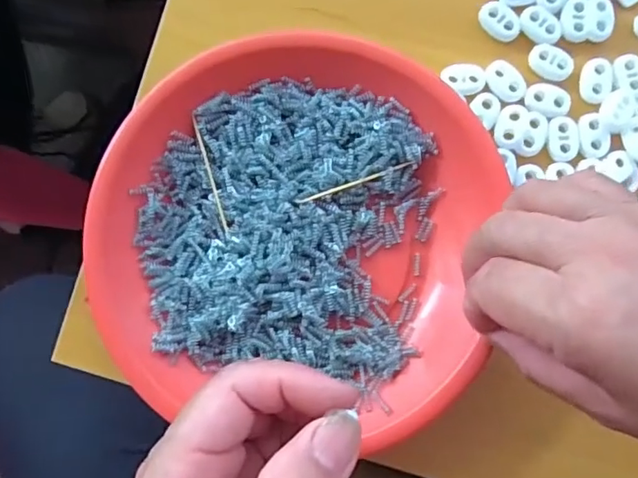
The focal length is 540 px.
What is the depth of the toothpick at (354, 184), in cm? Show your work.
Endpoints: (297, 203), (415, 162)
True size: about 6.0 cm
Size in the image = sqrt((415 - 297)^2 + (203 - 162)^2) = 125 px
Depth = focal length * true size / size in the image = 540 * 6.0 / 125 = 25.9 cm
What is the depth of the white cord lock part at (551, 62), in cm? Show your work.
Endpoints: (528, 62), (574, 62)
True size: about 2.3 cm
Size in the image = 574 - 528 = 46 px
Depth = focal length * true size / size in the image = 540 * 2.3 / 46 = 27.0 cm
